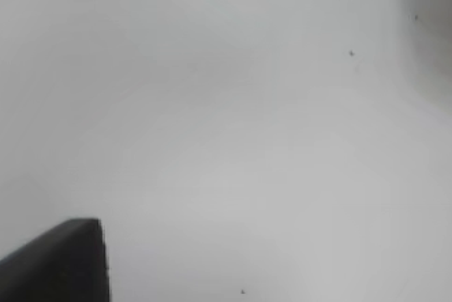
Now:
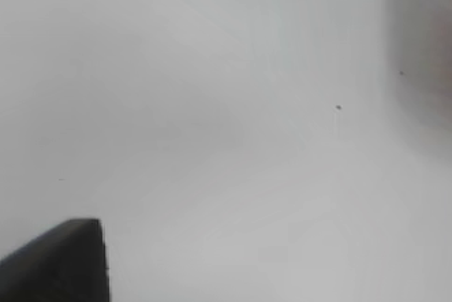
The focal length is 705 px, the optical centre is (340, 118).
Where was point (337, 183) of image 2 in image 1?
[348, 130]
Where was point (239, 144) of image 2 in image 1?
[248, 89]
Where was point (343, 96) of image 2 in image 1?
[354, 40]
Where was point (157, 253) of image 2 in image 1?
[167, 198]
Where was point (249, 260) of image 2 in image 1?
[258, 206]
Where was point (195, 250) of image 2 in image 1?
[205, 196]
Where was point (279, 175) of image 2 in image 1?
[289, 121]
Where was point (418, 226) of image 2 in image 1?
[429, 174]
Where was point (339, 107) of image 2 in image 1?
[350, 52]
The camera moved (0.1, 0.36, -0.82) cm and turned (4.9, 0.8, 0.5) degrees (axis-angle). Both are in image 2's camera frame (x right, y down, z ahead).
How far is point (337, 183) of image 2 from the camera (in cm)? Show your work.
Match in image 1: (348, 130)
Lens distortion: small
Without the rotation = (348, 130) rotated by (-4.9, -0.8, -0.5) degrees = (339, 191)
Disparity in y = 191 - 183 = 8 px, too small to triangulate
Depth ≈ 42.3 cm
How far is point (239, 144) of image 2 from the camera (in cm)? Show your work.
Match in image 1: (248, 89)
Lens distortion: small
Without the rotation = (248, 89) rotated by (-4.9, -0.8, -0.5) degrees = (238, 150)
Disparity in y = 150 - 144 = 6 px, too small to triangulate
Depth ≈ 43.6 cm
